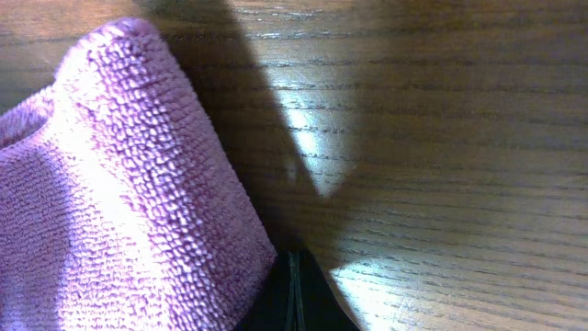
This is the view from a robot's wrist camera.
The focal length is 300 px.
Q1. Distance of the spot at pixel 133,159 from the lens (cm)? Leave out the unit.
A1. 7.0

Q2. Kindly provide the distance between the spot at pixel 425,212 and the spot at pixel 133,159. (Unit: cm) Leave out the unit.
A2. 7.3

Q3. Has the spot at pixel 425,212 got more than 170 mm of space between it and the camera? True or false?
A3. False.

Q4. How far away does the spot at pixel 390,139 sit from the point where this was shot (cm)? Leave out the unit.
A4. 7.0

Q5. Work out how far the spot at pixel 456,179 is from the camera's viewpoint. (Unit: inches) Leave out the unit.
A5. 2.7

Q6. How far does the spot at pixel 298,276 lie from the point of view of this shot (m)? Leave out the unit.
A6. 0.076

